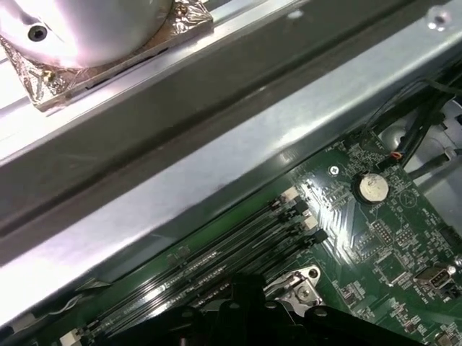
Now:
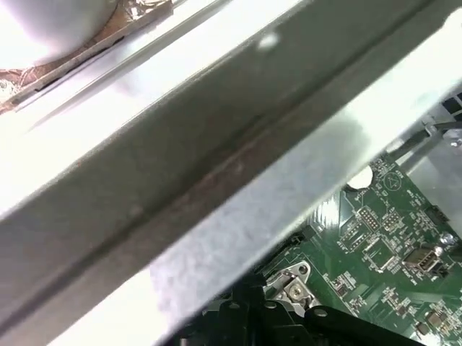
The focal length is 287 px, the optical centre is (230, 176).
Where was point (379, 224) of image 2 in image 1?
[392, 238]
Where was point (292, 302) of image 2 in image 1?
[300, 303]
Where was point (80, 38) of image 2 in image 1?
[129, 47]
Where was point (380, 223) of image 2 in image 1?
[393, 238]
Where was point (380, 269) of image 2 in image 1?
[391, 283]
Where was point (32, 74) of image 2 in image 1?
[85, 74]
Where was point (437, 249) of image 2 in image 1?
[450, 268]
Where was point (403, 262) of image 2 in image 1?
[414, 279]
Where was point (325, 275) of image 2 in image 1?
[334, 282]
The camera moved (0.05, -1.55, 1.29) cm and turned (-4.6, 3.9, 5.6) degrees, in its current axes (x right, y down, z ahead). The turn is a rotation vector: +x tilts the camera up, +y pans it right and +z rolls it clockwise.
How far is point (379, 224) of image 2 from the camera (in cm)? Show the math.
In image 1: (392, 238)
Lens distortion: small
Corrected for the turn = (392, 238) rotated by (4.6, -3.9, -5.6) degrees = (369, 198)
Parallax in y = 198 - 224 = -26 px
Pixels from centre = 198 - 176 = 22 px
Depth = (focal length * move down - pixels from centre * move ahead) / parallax = (287 * (-1.55) - 22 * 1.29) / (-26) = (-444.85 - 28.38) / (-26) = -473.23 / (-26) = 18.2 cm
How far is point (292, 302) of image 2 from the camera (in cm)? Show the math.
In image 1: (300, 303)
Lens distortion: small
Corrected for the turn = (300, 303) rotated by (4.6, -3.9, -5.6) degrees = (288, 269)
Parallax in y = 269 - 302 = -33 px
Pixels from centre = 269 - 176 = 93 px
Depth = (focal length * move down - pixels from centre * move ahead) / parallax = (287 * (-1.55) - 93 * 1.29) / (-33) = (-444.85 - 119.97) / (-33) = -564.82 / (-33) = 17.1 cm
